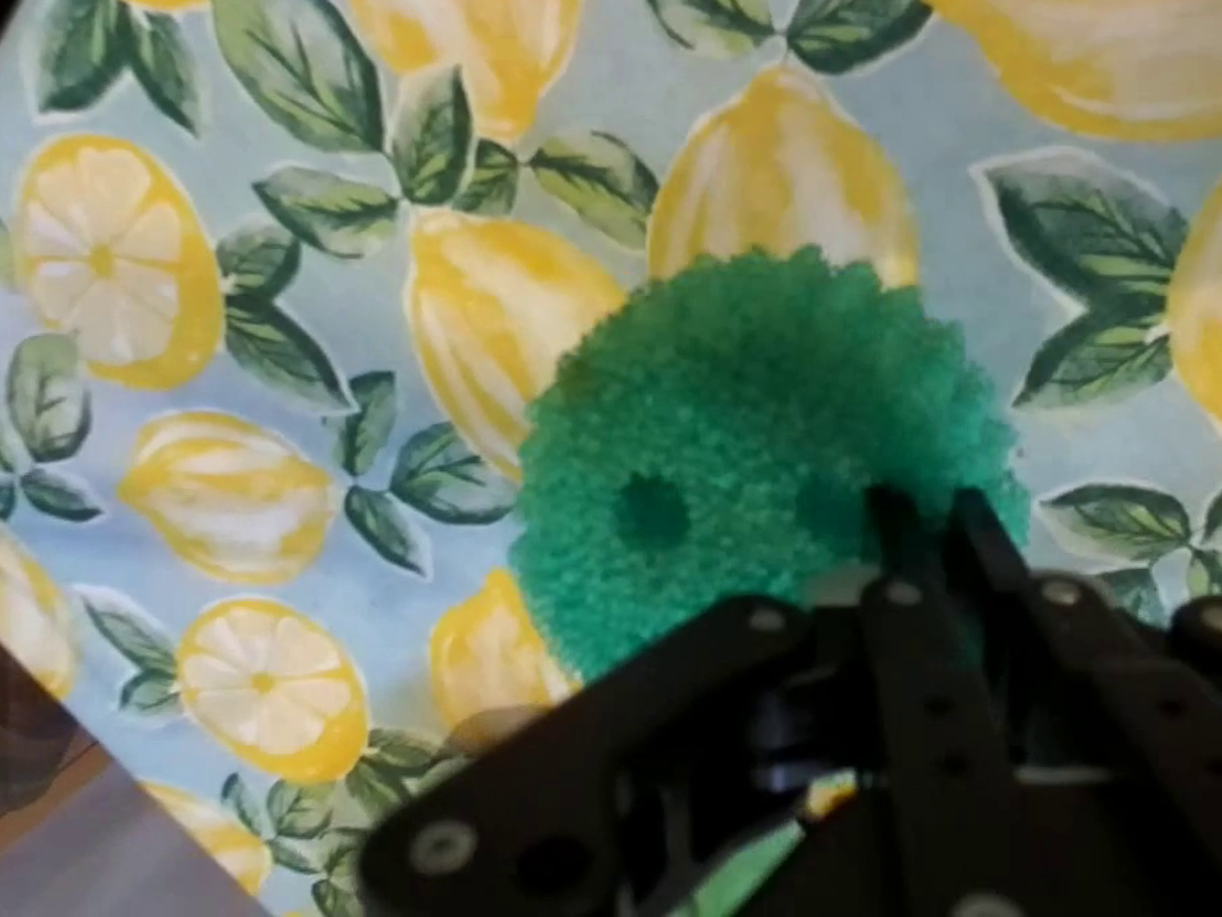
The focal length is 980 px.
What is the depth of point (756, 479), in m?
0.165
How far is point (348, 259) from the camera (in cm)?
27.3
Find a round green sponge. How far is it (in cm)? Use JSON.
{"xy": [772, 390], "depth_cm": 15.8}
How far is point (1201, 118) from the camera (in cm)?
20.5
